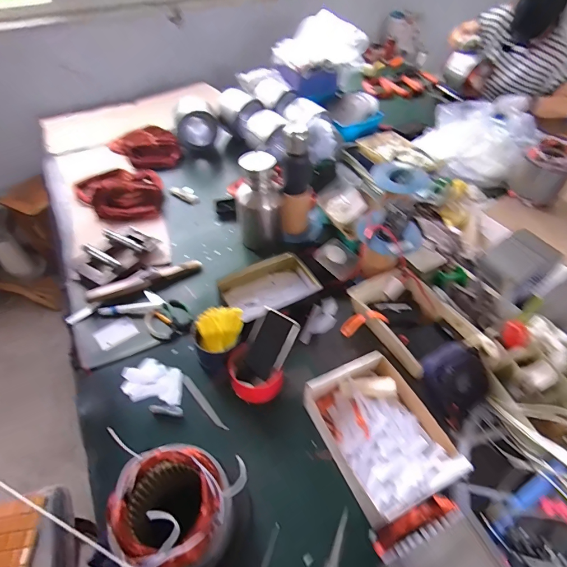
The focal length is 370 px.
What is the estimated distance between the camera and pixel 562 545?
0.507m

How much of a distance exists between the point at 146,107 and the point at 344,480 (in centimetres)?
150.2

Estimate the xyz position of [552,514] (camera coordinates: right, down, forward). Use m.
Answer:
(0.393, 0.338, 0.540)

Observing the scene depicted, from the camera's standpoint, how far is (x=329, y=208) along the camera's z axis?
106.8cm

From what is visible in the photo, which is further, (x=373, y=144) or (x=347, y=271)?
(x=373, y=144)

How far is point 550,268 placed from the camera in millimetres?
895

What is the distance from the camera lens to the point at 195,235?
42.39 inches

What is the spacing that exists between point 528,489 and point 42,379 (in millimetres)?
1750

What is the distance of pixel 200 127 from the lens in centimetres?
134.2

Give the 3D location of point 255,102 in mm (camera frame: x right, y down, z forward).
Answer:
(-102, -653, 1333)

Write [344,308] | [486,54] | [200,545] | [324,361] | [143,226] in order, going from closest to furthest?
[200,545], [324,361], [344,308], [143,226], [486,54]

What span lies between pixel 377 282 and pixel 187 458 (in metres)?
0.583

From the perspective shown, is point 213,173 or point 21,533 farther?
point 213,173

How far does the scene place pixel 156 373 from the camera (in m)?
0.781

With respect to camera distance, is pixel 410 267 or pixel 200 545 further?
pixel 410 267

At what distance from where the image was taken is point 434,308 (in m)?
0.839

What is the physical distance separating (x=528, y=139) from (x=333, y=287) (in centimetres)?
102.2

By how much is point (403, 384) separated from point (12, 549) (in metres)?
0.853

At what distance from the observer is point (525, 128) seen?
1339 millimetres

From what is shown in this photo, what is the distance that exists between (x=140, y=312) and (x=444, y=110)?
3.882ft

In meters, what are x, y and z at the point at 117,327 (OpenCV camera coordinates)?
(-0.382, 0.101, 0.850)

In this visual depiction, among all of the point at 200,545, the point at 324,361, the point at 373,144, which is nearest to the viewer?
the point at 200,545

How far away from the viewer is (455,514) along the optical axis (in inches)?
19.96
